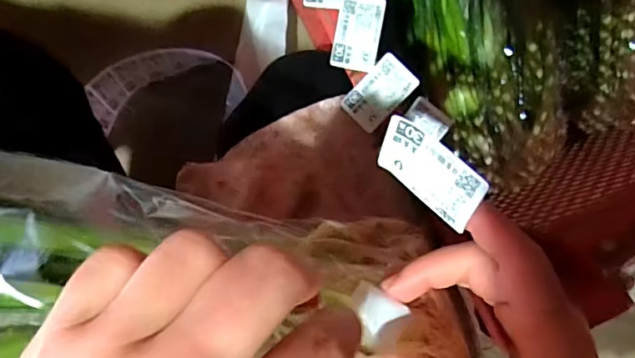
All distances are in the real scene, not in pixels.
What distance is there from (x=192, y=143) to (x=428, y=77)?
0.325 metres

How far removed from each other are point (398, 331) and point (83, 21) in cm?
62.6

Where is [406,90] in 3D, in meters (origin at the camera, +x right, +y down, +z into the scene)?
(0.062, -0.061, 0.360)

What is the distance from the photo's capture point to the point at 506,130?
1.997ft

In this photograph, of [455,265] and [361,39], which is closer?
[455,265]

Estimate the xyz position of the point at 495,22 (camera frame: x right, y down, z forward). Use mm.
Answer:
(192, -170, 561)

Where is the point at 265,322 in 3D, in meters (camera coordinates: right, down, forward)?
(-0.013, 0.035, 0.127)

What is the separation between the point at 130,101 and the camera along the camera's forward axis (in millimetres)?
656

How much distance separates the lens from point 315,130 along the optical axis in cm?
41.8

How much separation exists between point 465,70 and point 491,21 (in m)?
0.058

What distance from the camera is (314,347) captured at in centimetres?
13.5

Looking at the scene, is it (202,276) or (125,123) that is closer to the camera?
(202,276)

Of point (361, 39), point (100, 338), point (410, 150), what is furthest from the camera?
point (361, 39)

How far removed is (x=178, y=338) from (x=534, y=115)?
56.0cm

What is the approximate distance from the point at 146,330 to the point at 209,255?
23 millimetres

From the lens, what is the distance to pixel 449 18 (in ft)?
1.752

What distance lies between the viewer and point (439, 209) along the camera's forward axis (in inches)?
8.67

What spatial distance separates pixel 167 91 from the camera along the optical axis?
0.670 meters

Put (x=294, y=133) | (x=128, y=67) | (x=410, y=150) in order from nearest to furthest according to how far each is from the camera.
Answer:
(x=410, y=150), (x=294, y=133), (x=128, y=67)

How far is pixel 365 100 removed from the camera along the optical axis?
0.364 meters

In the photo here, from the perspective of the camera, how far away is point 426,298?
0.851 feet

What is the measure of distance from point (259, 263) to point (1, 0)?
2.347 ft

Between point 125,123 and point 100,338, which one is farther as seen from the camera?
point 125,123
